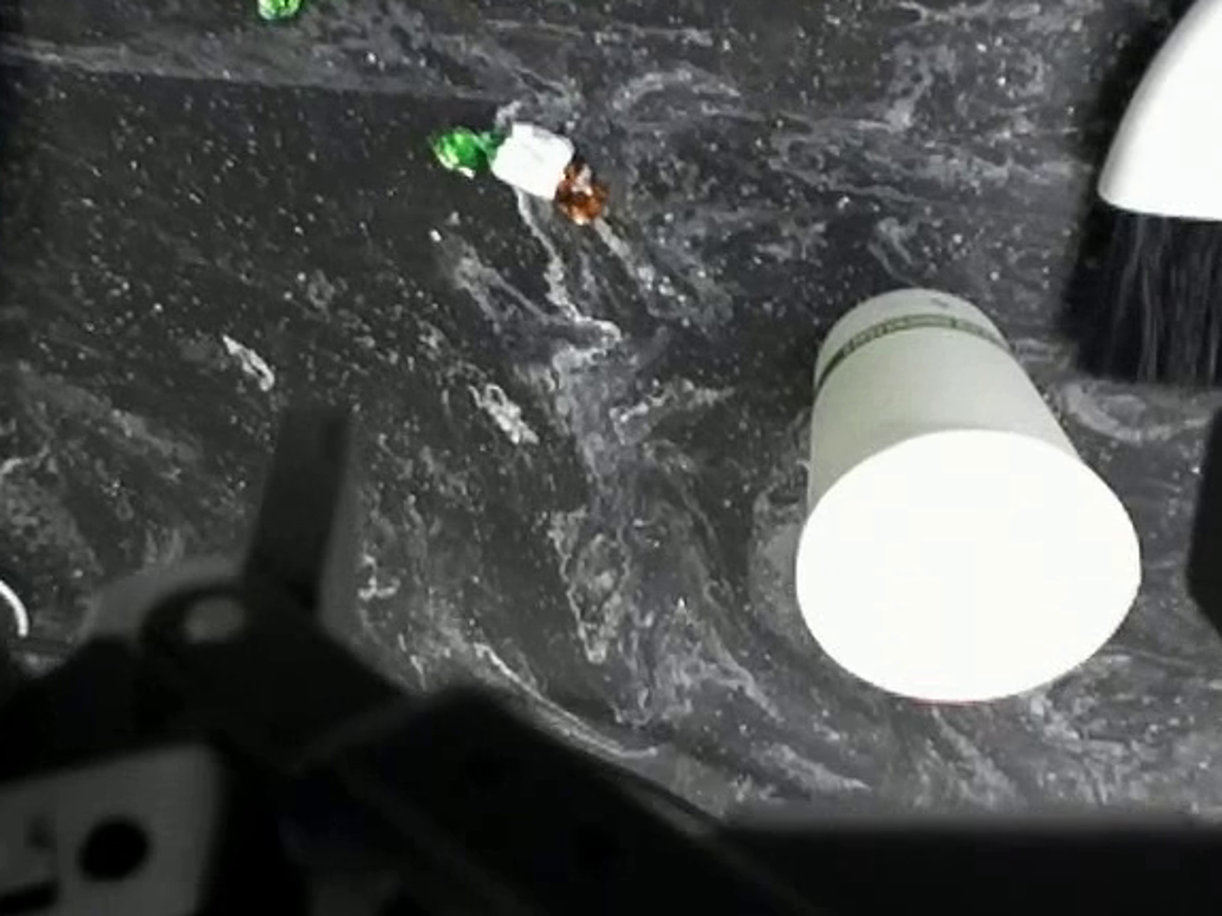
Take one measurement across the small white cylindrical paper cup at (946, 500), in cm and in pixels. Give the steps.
True span ≈ 8.4 cm
Edge pixels: (798, 607), (1057, 422)
Span in pixels = √((1057 − 798)² + (607 − 422)²) = 318 px
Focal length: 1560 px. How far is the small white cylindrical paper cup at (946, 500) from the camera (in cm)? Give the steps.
Distance = focal length × true span ÷ span in pixels = 1560 × 8.4 ÷ 318 = 41.2 cm
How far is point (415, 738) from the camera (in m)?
0.094
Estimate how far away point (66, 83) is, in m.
0.498
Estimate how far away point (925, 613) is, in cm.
41.4
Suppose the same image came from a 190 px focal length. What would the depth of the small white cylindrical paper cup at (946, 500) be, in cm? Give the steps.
Distance = focal length × true span ÷ span in pixels = 190 × 8.4 ÷ 318 = 5.0 cm
